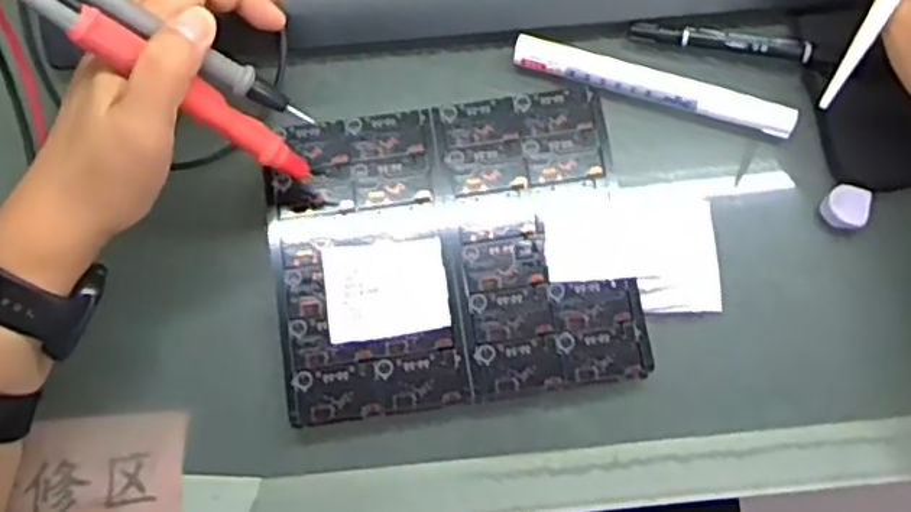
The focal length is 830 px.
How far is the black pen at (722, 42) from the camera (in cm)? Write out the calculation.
Edges: (629, 27), (813, 53)
Real size across the line of sight ≈ 9.6 cm
Size in the image = √((813 − 629)² + (53 − 27)²) = 186 px
Depth = focal length × real size ÷ size in the image = 830 × 9.6 ÷ 186 = 42.8 cm
